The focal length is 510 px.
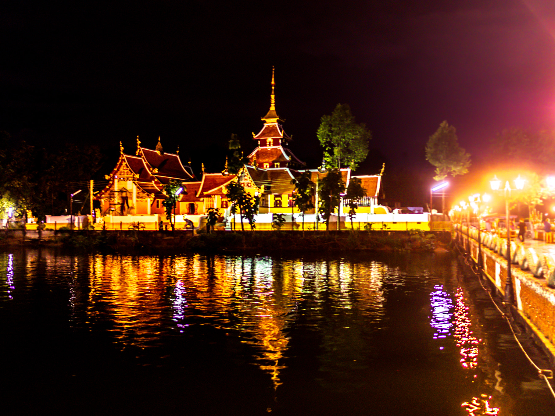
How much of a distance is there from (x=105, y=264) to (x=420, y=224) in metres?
27.7

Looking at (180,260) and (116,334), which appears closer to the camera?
(116,334)

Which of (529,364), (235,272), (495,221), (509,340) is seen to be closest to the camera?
(529,364)

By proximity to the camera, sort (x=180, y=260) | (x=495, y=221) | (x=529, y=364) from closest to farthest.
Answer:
(x=529, y=364) < (x=180, y=260) < (x=495, y=221)

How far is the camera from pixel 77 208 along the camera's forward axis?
72768 mm

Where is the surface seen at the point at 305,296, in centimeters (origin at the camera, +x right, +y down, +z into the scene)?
(108, 346, 1982)

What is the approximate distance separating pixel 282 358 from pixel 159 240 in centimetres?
3870

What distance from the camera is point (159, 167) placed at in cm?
7364

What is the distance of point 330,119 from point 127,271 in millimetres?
51633

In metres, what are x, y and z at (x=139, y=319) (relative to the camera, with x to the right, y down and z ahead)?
(-4.31, 3.48, 15.74)

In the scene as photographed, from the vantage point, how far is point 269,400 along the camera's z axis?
8867mm

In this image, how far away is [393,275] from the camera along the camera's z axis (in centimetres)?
2643

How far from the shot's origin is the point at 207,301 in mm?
19016

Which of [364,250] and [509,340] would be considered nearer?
[509,340]

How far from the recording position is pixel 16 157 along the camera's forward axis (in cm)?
5965

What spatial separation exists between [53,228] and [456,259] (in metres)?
44.3

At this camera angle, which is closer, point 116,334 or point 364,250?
point 116,334

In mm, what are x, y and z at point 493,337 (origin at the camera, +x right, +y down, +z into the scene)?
(5434, 3257, 12864)

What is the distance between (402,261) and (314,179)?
28.2m

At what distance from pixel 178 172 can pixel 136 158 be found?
8.45 meters

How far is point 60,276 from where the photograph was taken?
27233mm

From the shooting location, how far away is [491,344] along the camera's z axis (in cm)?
1219

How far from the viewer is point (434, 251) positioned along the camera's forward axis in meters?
41.4
